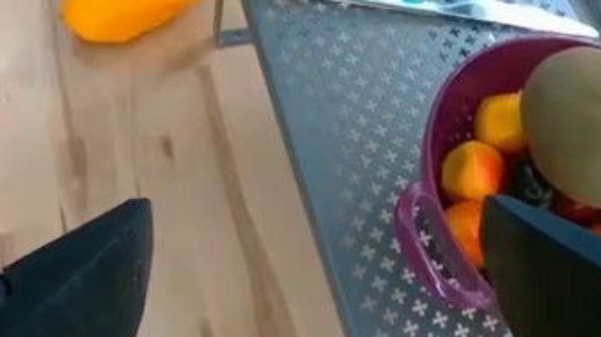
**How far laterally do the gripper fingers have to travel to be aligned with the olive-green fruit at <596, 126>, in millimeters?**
112 mm to the right

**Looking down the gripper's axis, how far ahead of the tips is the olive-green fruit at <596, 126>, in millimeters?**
around 111 mm

